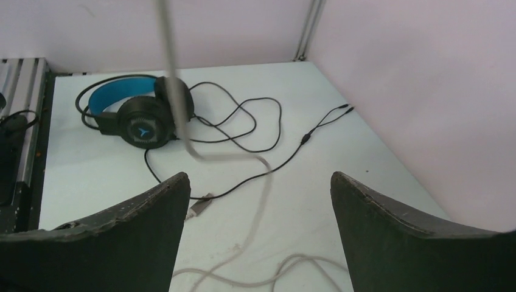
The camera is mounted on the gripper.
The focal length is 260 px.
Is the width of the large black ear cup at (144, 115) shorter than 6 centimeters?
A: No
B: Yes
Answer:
A
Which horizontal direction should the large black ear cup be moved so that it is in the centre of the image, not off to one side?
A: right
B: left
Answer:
A
